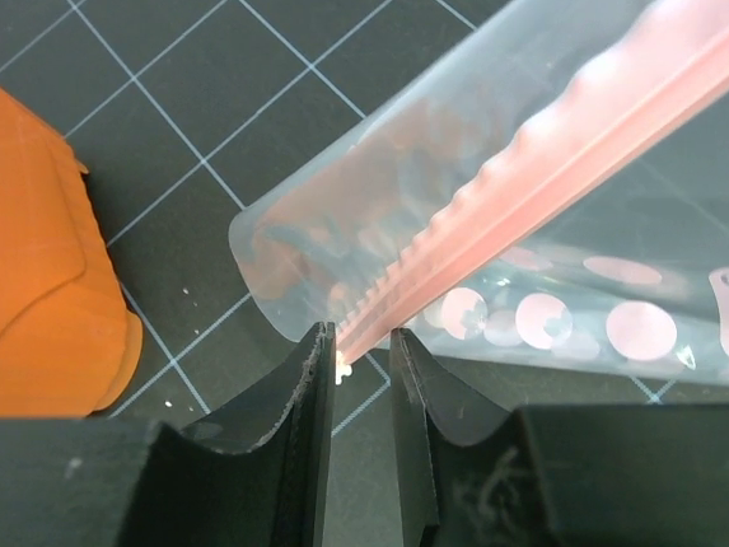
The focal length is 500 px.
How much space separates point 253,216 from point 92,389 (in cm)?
15.0

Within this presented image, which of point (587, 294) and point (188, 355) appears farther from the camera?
point (188, 355)

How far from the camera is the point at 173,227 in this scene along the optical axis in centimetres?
36.9

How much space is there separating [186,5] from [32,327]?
309 mm

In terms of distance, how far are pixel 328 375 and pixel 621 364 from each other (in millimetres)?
231

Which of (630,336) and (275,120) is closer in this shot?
(630,336)

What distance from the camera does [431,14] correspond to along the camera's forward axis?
374 mm

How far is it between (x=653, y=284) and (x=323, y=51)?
0.935 ft

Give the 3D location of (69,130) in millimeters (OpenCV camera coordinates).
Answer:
(-243, -118, 412)

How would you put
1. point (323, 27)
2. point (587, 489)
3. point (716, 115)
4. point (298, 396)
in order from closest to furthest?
1. point (587, 489)
2. point (298, 396)
3. point (716, 115)
4. point (323, 27)

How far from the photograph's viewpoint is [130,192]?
384 millimetres

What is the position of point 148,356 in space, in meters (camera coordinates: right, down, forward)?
(-0.150, 0.058, 0.346)

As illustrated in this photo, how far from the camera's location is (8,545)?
1.17 inches

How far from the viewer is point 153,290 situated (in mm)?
358

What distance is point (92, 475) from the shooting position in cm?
3.2

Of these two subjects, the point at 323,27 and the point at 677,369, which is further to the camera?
the point at 323,27

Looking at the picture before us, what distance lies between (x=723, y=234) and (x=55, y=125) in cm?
50.0

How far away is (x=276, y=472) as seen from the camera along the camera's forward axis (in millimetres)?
57

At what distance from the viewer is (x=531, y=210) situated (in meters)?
0.119

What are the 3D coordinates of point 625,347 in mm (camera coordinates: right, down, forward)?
(156, 45, 294)

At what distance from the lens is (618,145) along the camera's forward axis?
0.108 meters

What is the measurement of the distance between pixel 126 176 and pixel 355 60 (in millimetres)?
197

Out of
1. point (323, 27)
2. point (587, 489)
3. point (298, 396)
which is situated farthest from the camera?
point (323, 27)
